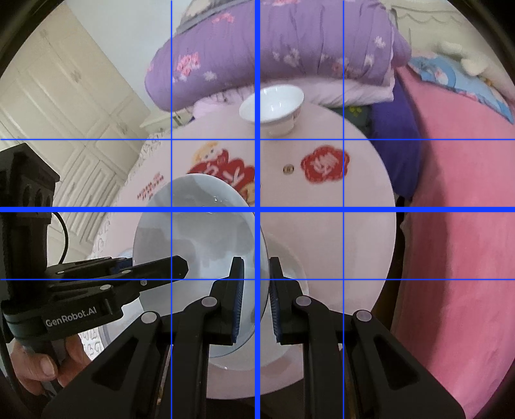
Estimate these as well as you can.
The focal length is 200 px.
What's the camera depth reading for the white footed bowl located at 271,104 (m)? 0.307
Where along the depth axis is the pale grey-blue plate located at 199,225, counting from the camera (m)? 0.158
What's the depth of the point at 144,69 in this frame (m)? 1.121
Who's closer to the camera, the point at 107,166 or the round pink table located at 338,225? round pink table located at 338,225
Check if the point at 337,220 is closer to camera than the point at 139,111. Yes
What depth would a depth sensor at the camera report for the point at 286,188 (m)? 0.256
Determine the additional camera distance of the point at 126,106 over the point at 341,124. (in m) 1.085
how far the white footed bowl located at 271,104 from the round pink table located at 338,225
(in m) 0.234
